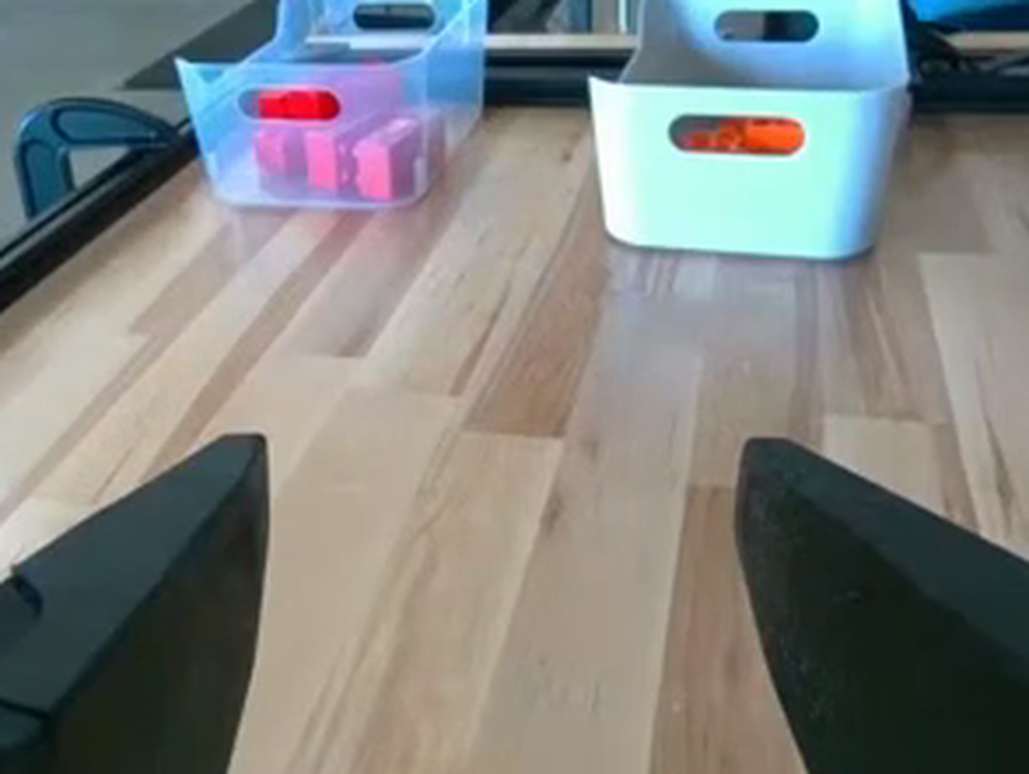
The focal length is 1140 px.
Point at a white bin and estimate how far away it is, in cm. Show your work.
Pixel: (743, 127)
Edges: (596, 124), (901, 124)
Size in pixels = 901 - 596 = 305 px
Real size ≈ 12.9 cm
Depth = focal length × real size / size in pixels = 1140 × 12.9 / 305 = 48.2 cm
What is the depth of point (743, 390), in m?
0.416
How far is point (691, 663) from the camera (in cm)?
29.6
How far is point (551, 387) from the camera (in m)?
0.425
